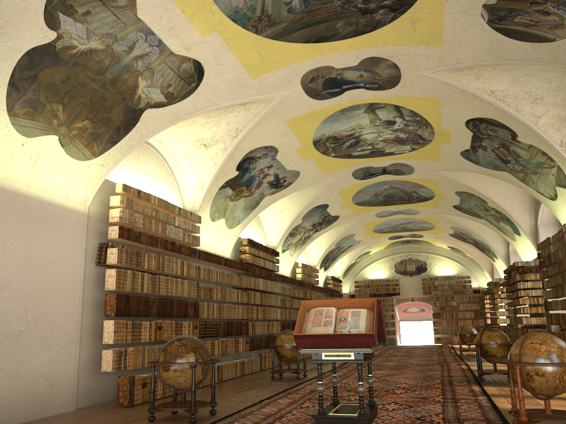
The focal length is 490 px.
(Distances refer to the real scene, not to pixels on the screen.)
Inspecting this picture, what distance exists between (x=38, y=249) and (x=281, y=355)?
8007 millimetres

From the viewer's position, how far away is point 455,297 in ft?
119

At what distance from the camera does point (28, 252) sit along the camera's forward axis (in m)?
8.97

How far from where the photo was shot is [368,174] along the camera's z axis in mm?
19736

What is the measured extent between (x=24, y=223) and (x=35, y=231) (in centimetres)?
29

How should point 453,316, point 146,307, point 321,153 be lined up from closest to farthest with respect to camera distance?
point 146,307 < point 321,153 < point 453,316

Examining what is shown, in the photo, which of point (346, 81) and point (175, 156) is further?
point (175, 156)

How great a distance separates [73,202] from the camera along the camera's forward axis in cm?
1023

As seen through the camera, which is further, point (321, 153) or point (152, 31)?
point (321, 153)

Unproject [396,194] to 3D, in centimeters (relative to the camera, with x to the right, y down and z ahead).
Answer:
(532, -130, 2295)

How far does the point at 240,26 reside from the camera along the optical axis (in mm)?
9559

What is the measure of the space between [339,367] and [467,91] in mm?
10599

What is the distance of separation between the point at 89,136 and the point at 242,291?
9.54m

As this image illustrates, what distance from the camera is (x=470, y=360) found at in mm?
20358

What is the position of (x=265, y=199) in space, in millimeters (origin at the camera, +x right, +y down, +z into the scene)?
(-662, -840, 18062)

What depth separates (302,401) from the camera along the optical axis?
399 inches

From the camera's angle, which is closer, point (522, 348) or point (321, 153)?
point (522, 348)

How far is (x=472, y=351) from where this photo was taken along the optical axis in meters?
25.9

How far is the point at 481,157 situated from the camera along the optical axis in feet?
51.4

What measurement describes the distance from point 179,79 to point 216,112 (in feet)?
7.31

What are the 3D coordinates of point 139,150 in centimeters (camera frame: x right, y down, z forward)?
(-380, -187, 1292)

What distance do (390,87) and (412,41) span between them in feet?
7.27

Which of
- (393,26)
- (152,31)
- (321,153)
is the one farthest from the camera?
(321,153)
